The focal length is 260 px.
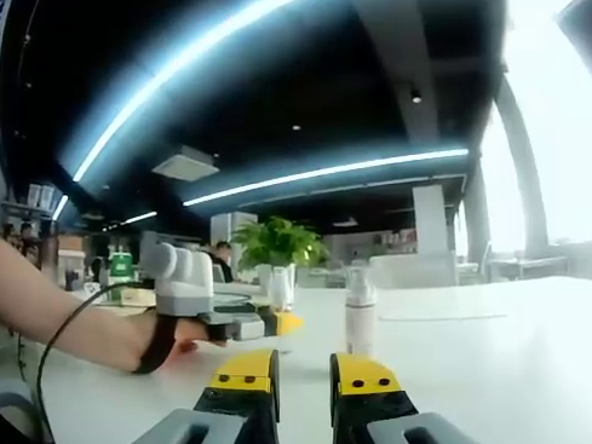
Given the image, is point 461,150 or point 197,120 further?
point 461,150

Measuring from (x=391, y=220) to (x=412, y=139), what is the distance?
92.80 inches

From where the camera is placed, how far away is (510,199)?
232.1 centimetres

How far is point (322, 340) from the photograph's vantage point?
0.396 m

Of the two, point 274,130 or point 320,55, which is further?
point 274,130

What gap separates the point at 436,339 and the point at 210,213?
6006 mm

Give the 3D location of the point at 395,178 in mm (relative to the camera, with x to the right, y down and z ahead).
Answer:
(1989, -894, 4871)

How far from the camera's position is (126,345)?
0.673 feet

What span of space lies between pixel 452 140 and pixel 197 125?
384.5 cm

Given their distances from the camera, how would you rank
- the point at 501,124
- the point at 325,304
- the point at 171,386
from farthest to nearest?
the point at 501,124
the point at 325,304
the point at 171,386

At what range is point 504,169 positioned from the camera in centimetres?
241.0

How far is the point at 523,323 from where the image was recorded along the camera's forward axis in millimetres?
290

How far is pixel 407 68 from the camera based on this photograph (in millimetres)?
2124

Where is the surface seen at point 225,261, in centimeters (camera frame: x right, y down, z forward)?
(-99.2, 55.5, 350.1)

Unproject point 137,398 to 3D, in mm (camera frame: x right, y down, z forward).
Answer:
(-148, 156, 158)

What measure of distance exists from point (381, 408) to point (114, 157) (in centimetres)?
493.3

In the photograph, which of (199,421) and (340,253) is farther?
(340,253)

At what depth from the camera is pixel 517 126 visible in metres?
1.702

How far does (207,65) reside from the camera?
87.44 inches

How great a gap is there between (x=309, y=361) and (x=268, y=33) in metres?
2.525

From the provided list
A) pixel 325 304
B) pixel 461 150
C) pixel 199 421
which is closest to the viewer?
pixel 199 421

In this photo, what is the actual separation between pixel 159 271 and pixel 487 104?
3.791m

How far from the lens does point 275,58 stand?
221.3cm
